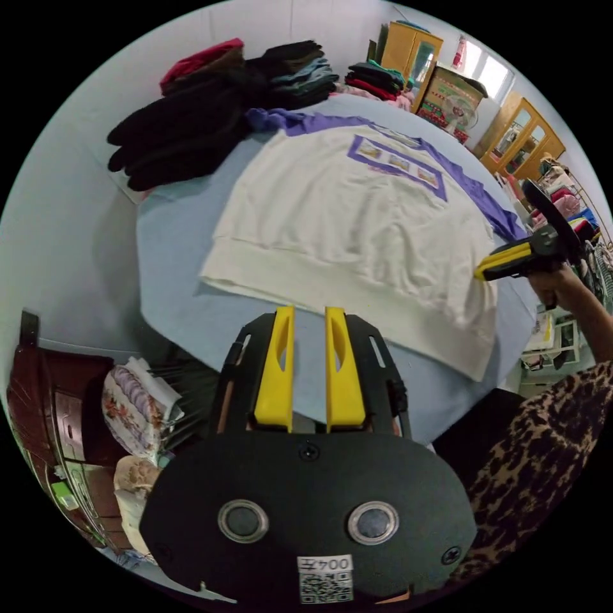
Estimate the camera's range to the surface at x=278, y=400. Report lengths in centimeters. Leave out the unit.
6.6

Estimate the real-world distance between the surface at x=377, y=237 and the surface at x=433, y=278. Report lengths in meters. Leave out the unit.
0.105

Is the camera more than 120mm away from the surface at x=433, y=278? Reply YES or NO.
YES

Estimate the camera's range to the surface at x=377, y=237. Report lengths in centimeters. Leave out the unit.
23.4

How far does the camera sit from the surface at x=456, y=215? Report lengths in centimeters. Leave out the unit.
27.4

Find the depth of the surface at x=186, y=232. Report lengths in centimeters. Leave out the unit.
23.7

